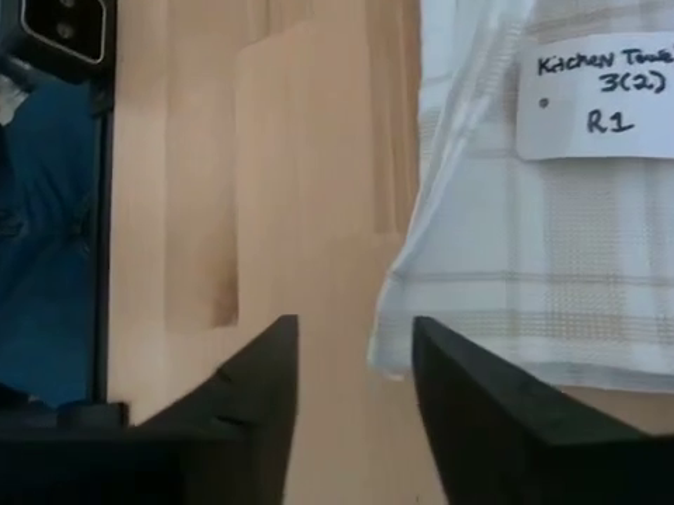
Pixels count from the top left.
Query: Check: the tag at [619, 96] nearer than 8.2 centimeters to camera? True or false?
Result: False
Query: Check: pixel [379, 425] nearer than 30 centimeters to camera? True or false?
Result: True
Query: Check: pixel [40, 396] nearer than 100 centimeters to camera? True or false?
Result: True
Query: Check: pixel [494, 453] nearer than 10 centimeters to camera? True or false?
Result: True
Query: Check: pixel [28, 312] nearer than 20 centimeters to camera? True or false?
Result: False
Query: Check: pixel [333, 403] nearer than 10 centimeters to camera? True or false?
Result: False
